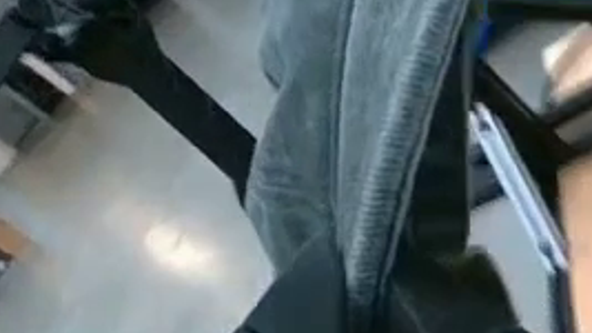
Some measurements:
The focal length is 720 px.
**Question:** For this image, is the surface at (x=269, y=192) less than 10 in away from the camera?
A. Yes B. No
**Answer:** A.

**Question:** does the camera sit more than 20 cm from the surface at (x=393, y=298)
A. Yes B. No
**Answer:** B.

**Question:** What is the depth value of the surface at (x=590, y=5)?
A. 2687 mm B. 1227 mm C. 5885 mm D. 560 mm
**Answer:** D.

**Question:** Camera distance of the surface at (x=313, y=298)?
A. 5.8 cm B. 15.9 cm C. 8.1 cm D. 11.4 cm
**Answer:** C.

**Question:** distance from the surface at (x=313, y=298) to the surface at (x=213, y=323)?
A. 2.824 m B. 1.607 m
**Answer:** A.

